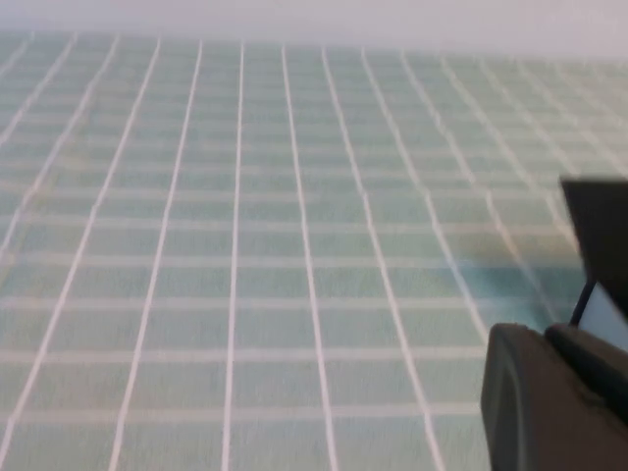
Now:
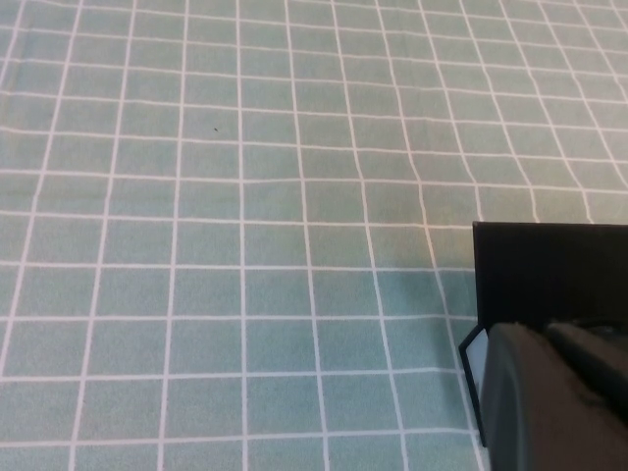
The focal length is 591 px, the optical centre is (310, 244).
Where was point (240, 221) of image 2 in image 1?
[303, 227]
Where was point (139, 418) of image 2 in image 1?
[204, 389]
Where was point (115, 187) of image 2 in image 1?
[175, 205]
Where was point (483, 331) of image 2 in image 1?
[595, 291]
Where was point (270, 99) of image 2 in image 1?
[323, 145]
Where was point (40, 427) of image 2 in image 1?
[88, 398]
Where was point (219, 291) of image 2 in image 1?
[286, 281]
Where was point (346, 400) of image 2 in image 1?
[447, 374]
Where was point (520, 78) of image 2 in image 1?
[566, 128]
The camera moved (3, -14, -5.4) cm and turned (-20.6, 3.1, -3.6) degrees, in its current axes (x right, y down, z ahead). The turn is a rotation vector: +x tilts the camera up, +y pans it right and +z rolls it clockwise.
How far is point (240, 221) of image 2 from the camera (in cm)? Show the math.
In image 1: (303, 227)
Lens distortion: small
Without the rotation = (303, 227) rotated by (20.6, -3.1, 3.6) degrees = (277, 1)
Parallax in y = 1 - 221 = -220 px
Pixels from centre = 1 - 244 = -243 px
Depth = (focal length * move down - pixels from centre * move ahead) / parallax = (591 * (-14) - (-243) * (-5.4)) / (-220) = (-8274 - 1312.2) / (-220) = -9586.2 / (-220) = 43.6 cm
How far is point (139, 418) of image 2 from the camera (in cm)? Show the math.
In image 1: (204, 389)
Lens distortion: small
Without the rotation = (204, 389) rotated by (20.6, -3.1, 3.6) degrees = (171, 166)
Parallax in y = 166 - 418 = -252 px
Pixels from centre = 166 - 244 = -78 px
Depth = (focal length * move down - pixels from centre * move ahead) / parallax = (591 * (-14) - (-78) * (-5.4)) / (-252) = (-8274 - 421.2) / (-252) = -8695.2 / (-252) = 34.5 cm
